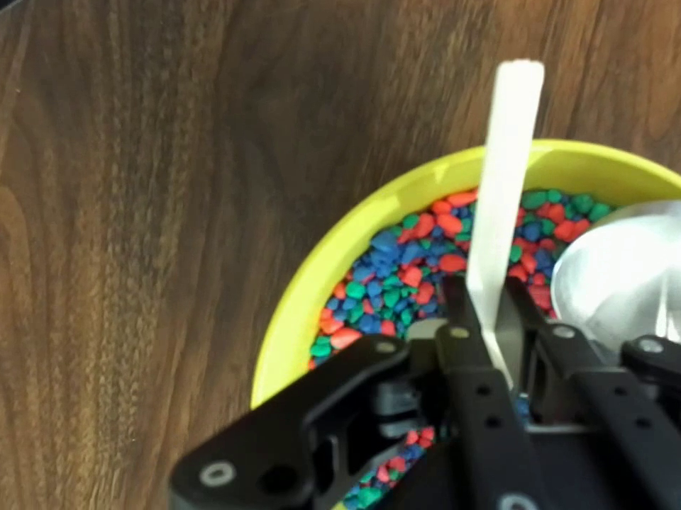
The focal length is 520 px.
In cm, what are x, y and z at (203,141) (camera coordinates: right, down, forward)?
(-5.6, -4.7, 22.2)

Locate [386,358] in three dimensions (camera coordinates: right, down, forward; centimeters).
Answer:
(1.0, 2.3, 11.5)

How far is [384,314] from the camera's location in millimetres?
188

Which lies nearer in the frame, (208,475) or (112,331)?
(208,475)

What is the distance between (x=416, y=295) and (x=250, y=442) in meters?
0.110

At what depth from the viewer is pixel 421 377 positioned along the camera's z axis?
119 mm

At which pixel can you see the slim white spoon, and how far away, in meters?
[504, 156], 0.133 meters

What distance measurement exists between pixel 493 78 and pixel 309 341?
13.3 centimetres

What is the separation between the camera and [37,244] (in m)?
0.228

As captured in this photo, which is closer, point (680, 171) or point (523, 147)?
point (523, 147)

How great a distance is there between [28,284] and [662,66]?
28.2cm

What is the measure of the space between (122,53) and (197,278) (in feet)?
0.317

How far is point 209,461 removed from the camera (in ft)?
0.288

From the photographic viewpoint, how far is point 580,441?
0.294 feet

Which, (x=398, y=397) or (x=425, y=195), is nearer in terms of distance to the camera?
(x=398, y=397)

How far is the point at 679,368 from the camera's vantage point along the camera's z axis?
106mm

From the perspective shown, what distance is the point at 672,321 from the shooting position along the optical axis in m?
0.157

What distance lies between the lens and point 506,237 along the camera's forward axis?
0.147 m
